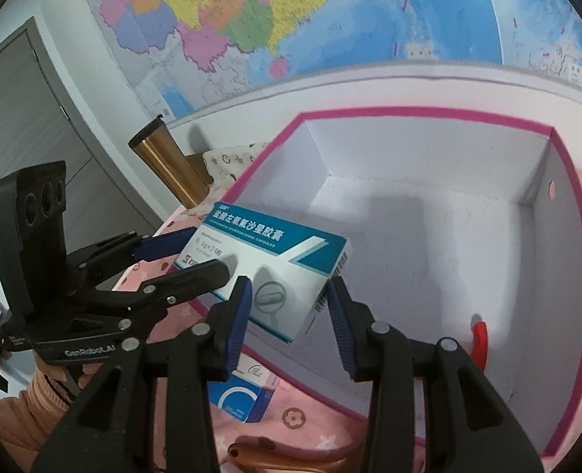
The spot at (362, 115) lies at roughly 221 mm from the camera.
The z-distance from the camera to the spot at (157, 126) is 354 mm.
The spot at (387, 112) and the spot at (312, 239) differ in depth, and the closer of them is the spot at (312, 239).
The picture puts the spot at (476, 265) at a depth of 173 mm.
The spot at (312, 239) lies at a distance from the spot at (157, 126) of about 393 mm.
From the spot at (440, 144) to the spot at (387, 112) it is 63 mm.
